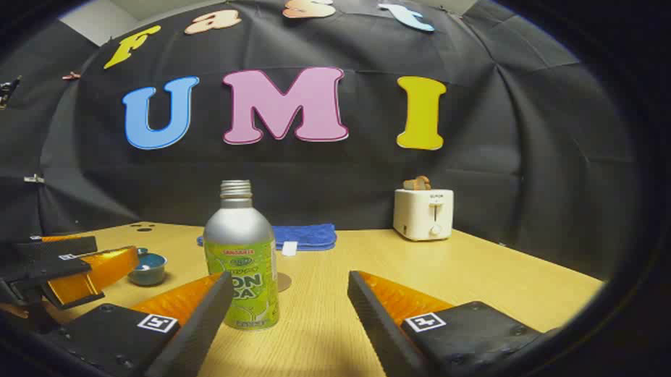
Operator: How long would a straight line from the coaster at [284, 281] to the white toaster at [423, 213] be?
a) 131 millimetres
b) 226 millimetres
c) 389 millimetres
Robot: c
Operator: What depth would a depth sensor at the camera report for the white toaster at [423, 213]?
a) 560 millimetres
b) 155 millimetres
c) 295 millimetres
d) 82 millimetres
Robot: a
Operator: How far does point [107, 199] sit from the teacup at [147, 269]?
a) 914 millimetres
b) 551 millimetres
c) 1515 millimetres
d) 2511 millimetres
Robot: b
Operator: Tell me if the coaster at [284, 281] is beyond 160 millimetres from the camera.
a) Yes
b) No
Robot: a
Operator: Looking at this photo, what's the depth of the teacup at [147, 269]?
a) 491 millimetres
b) 239 millimetres
c) 116 millimetres
Robot: b
Operator: How far is point [102, 184] from where the picture was taken?
a) 2186 millimetres
b) 476 millimetres
c) 1020 millimetres
d) 222 millimetres
Robot: b
Operator: Which sits in front relative to the camera, point [185, 214] or point [150, 128]?
a) point [185, 214]
b) point [150, 128]
Robot: b
Operator: Need depth of point [236, 82] from the camera.
a) 989 millimetres
b) 591 millimetres
Robot: b
